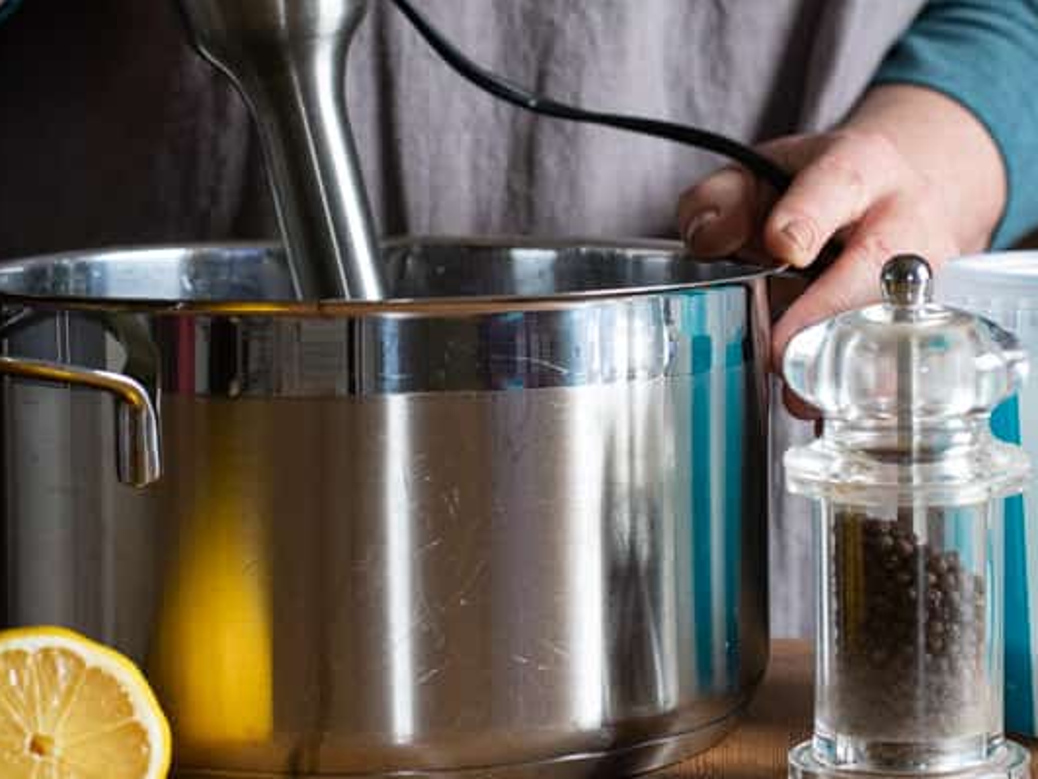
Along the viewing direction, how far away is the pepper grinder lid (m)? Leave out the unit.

0.921

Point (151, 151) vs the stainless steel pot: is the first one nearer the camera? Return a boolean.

false

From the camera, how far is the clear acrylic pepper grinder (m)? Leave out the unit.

0.928

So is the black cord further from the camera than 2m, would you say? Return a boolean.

false

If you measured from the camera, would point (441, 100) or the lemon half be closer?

lemon half

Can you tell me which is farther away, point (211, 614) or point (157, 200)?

point (157, 200)

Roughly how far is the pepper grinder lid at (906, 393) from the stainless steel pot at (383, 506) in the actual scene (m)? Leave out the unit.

0.143

